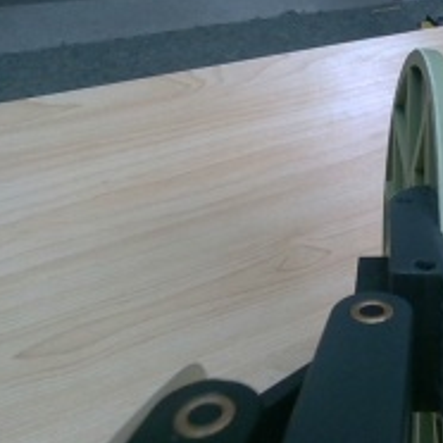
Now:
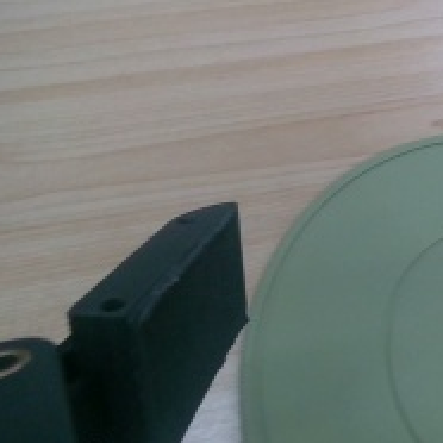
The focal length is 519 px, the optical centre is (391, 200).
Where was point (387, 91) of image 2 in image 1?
out of view
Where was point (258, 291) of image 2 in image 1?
out of view
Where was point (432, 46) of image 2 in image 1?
[35, 275]
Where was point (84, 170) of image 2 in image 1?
out of view
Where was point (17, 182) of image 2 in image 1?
out of view
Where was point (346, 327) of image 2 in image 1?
out of view
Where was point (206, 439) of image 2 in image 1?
out of view
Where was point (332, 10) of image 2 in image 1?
out of view
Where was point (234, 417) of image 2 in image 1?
out of view
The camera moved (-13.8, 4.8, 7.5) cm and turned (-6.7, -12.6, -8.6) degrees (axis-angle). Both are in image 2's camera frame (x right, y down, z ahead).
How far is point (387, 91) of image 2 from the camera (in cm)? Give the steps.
In image 1: out of view, so can't triangulate
Estimated depth ≈ 20.3 cm
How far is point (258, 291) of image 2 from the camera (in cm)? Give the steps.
In image 1: out of view, so can't triangulate
Estimated depth ≈ 15.6 cm
